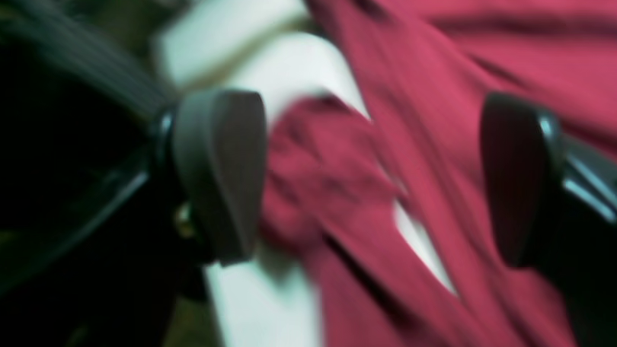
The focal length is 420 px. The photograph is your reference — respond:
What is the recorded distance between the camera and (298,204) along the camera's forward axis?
0.289 meters

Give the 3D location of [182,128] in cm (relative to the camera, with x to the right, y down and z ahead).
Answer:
(-2.2, -0.8, 8.0)

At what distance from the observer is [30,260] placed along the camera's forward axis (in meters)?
0.063

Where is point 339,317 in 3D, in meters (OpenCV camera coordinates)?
(0.019, 0.083, 0.246)

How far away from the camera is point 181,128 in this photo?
8.0 centimetres

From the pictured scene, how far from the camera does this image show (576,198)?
65mm

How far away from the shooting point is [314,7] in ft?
1.197

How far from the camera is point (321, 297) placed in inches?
10.09

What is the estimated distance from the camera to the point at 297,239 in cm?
28.0

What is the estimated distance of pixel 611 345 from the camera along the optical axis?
6.2 cm

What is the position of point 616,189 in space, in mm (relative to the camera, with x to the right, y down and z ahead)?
(51, 3, 63)

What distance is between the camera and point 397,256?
0.796 feet
